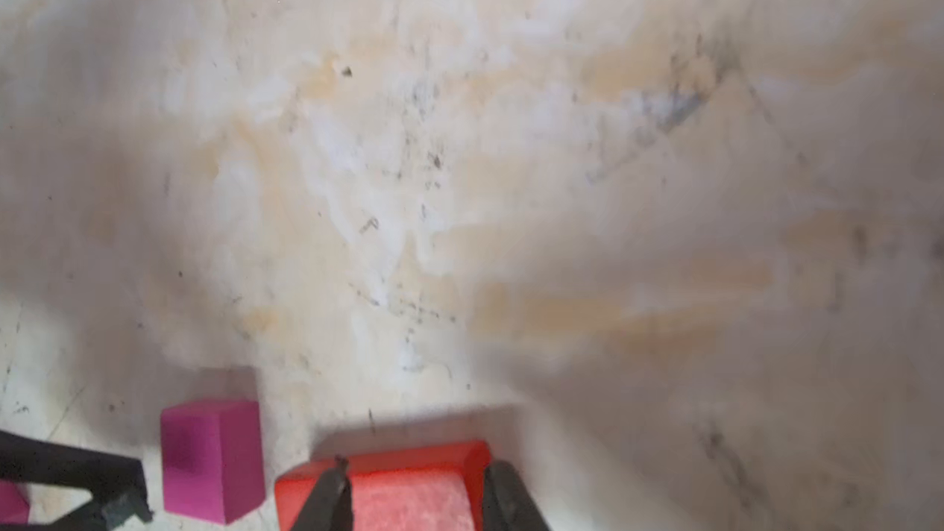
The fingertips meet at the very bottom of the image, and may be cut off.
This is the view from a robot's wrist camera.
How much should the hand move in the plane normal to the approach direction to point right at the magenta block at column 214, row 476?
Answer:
Move the gripper 5.9 centimetres to the left and 4.2 centimetres down.
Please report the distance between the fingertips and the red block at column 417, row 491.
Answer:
Approximately 2.0 centimetres.
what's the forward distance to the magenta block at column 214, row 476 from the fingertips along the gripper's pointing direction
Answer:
That'd be 4.0 centimetres.
